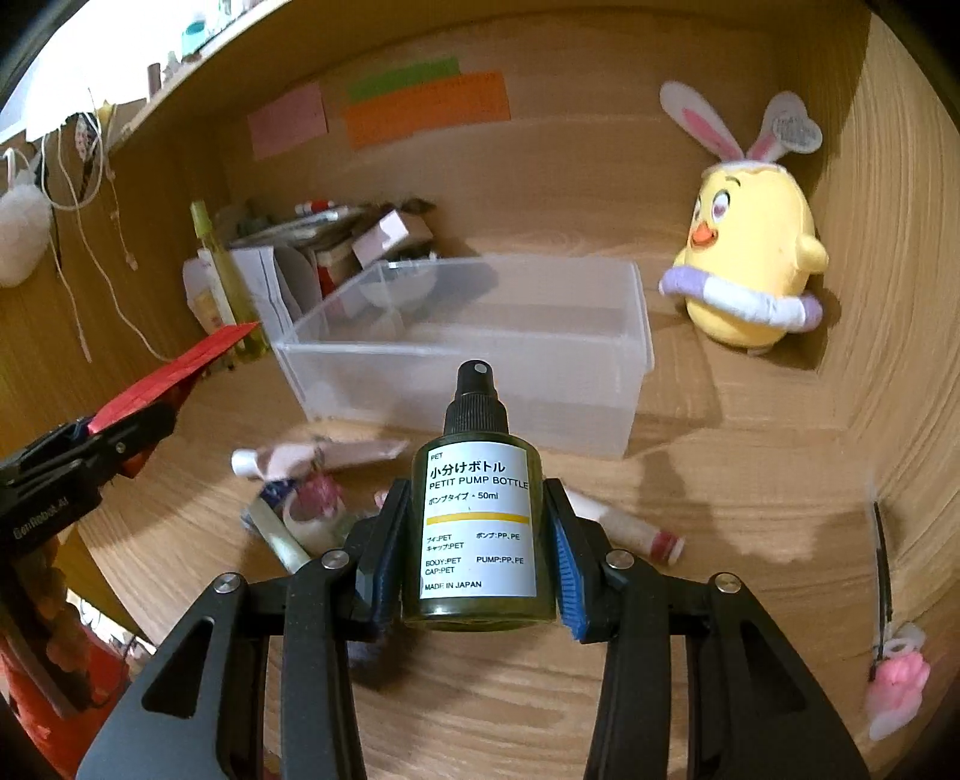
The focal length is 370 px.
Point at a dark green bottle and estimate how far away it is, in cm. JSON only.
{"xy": [478, 561], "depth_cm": 7.8}
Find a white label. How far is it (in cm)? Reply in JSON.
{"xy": [478, 526], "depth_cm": 8.4}
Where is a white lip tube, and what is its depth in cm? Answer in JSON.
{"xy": [661, 545], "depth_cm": 15.6}
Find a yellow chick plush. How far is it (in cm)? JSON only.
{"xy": [751, 253], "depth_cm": 21.3}
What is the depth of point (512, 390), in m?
0.21
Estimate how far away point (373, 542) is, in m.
0.08
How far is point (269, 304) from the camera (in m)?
0.38
